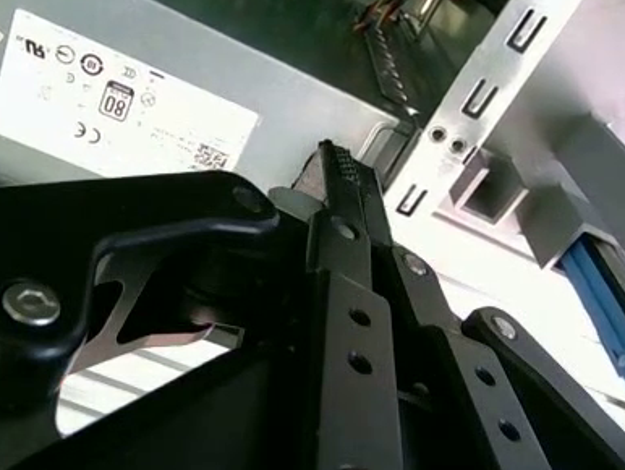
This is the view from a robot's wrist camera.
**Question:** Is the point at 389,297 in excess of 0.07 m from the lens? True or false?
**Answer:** True.

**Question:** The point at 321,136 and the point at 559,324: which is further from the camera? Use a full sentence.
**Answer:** Seen from the camera, of the point at 321,136 and the point at 559,324 the further one is the point at 559,324.

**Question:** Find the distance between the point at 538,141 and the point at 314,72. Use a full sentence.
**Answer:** Measured in 3D, the distance from the point at 538,141 to the point at 314,72 is 0.219 m.

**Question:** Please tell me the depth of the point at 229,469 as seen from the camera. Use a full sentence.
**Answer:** The scene depth at the point at 229,469 is 0.069 m.

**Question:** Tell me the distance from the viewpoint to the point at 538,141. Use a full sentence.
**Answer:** Relative to the camera, the point at 538,141 sits at a depth of 0.374 m.

